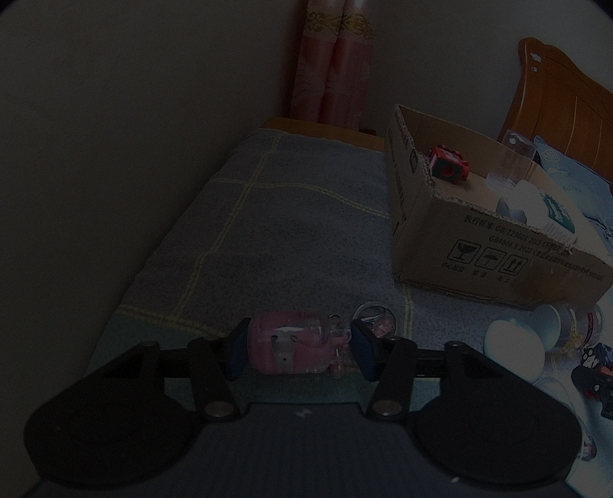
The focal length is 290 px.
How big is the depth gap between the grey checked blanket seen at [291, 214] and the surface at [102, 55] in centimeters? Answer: roughly 14.3 cm
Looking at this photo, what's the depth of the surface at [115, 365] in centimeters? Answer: roughly 7.2 cm
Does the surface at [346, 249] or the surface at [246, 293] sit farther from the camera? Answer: the surface at [346, 249]
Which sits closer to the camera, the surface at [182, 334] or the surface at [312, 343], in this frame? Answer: the surface at [312, 343]
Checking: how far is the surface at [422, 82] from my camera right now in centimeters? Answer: roughly 101.3 cm
